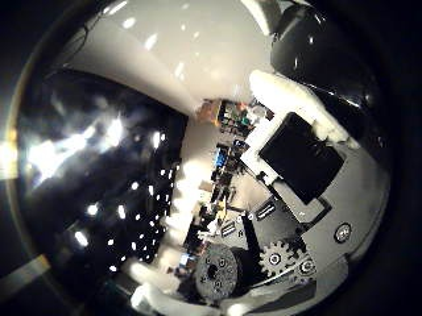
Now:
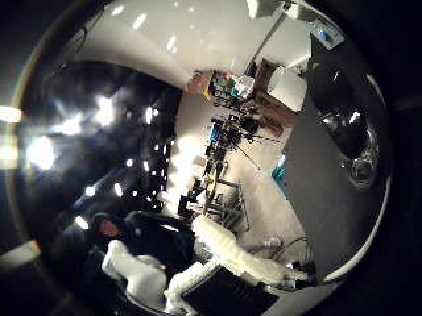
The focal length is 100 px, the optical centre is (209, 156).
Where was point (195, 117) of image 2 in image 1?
[201, 143]
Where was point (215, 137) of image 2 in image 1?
[221, 162]
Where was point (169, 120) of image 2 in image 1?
[175, 145]
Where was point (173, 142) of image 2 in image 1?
[178, 167]
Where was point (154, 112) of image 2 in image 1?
[162, 136]
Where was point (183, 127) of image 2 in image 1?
[190, 152]
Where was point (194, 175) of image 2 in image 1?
[199, 201]
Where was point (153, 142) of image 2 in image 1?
[159, 166]
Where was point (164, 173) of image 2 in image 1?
[168, 198]
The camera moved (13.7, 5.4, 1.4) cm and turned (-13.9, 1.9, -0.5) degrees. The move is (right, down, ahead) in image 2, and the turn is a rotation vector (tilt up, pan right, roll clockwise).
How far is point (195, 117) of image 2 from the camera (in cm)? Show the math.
Match in image 1: (201, 143)
Lens distortion: small
Corrected for the turn = (201, 143) rotated by (13.9, -1.9, 0.5) degrees = (197, 117)
Parallax in x = 197 − 195 = 2 px, too small to triangulate
Depth by eye ≈ 537.8 cm
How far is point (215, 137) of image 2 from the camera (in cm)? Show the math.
Match in image 1: (221, 162)
Lens distortion: small
Corrected for the turn = (221, 162) rotated by (13.9, -1.9, 0.5) degrees = (218, 138)
Parallax in x = 218 − 215 = 3 px, too small to triangulate
Depth by eye ≈ 473.5 cm
